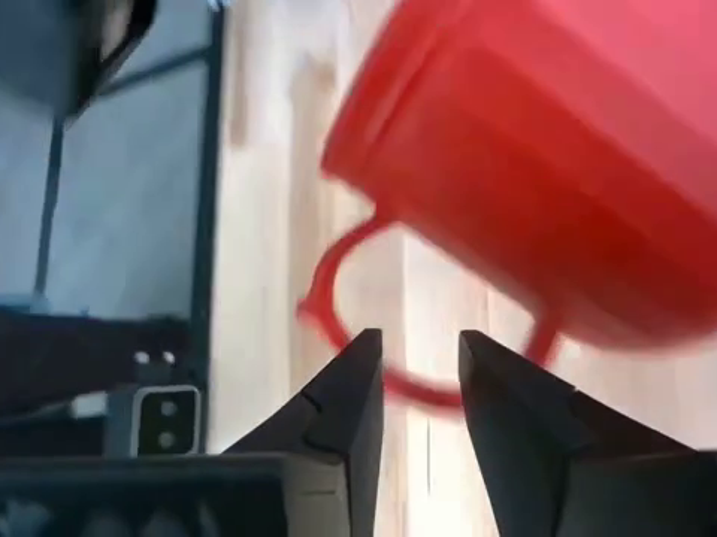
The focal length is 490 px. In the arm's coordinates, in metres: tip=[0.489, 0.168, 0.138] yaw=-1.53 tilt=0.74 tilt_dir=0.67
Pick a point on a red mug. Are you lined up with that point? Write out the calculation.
Red mug: pixel (613, 143)
Spot straight below the gripper: (549, 364)
Gap right in the image ≈ 0.041 m
Gap up in the image ≈ 0.032 m
Image right, in the arm's axes = (cos(yaw), sin(yaw)) = (cos(-1.53), sin(-1.53)) = (0.041, -0.999)
Image up, in the arm's axes = (-sin(yaw), cos(yaw)) = (0.999, 0.041)
Move = gap right × image right + gap up × image up = 0.041 × (0.041, -0.999) + 0.032 × (0.999, 0.041) = (0.034, -0.040) m
Target = tip + move = (0.489, 0.168) + (0.034, -0.040) = (0.523, 0.128) m
Distance to move = √(0.034² + (-0.040)²) = 0.052 m
Lined up (within 0.02 m)? 0.052 ≥ 0.02, so no
